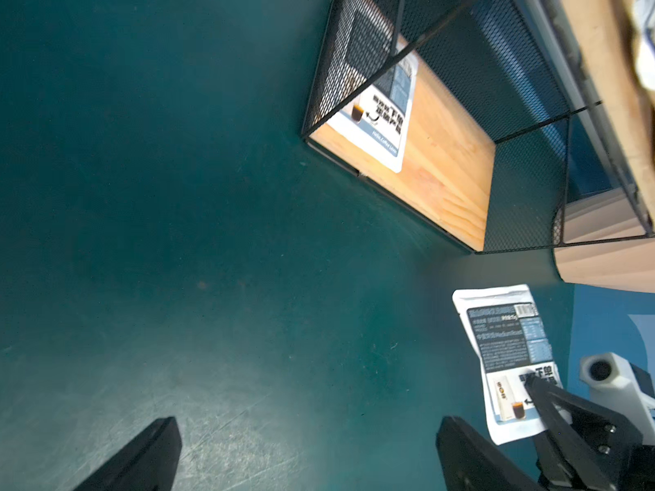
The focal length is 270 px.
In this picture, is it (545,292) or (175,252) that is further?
(545,292)

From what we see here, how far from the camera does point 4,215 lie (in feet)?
0.416

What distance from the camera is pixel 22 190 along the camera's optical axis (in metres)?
0.132

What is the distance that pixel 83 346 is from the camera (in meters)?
0.141

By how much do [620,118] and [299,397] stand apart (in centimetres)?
27.0

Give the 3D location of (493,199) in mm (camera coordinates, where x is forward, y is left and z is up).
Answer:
(425, -242, 63)

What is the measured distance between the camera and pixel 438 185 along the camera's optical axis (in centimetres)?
32.1

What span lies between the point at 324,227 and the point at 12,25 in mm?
210

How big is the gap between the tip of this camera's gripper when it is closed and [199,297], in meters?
0.119

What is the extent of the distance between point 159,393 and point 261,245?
0.111 meters

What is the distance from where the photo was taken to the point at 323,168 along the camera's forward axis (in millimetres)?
245

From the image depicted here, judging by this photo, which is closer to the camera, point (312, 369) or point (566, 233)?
point (312, 369)

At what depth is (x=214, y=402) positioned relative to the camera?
0.588ft

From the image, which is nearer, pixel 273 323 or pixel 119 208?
pixel 119 208

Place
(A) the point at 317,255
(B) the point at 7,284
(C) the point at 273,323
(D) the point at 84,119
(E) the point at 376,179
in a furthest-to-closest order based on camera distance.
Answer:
(E) the point at 376,179, (A) the point at 317,255, (C) the point at 273,323, (D) the point at 84,119, (B) the point at 7,284

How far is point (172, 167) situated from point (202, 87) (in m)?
0.057

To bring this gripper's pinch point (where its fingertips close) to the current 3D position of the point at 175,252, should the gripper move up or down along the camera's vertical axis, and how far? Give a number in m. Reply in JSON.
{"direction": "up", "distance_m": 0.050}

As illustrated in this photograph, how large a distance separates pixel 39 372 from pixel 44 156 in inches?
4.17

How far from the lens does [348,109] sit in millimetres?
238

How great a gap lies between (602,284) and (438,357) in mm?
433

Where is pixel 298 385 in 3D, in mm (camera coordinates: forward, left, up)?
(218, 24, -107)

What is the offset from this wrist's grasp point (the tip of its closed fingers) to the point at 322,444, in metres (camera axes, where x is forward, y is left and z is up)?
(0.135, -0.001, -0.105)

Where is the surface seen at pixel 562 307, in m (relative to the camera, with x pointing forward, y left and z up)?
(0.583, -0.472, -0.118)

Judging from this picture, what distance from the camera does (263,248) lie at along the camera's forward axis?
0.680 feet

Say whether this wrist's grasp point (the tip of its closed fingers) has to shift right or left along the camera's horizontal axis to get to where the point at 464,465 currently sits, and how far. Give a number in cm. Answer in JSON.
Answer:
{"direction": "right", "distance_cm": 4.6}

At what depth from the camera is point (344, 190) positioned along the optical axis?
257mm

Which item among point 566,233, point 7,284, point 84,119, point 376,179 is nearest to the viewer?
point 7,284
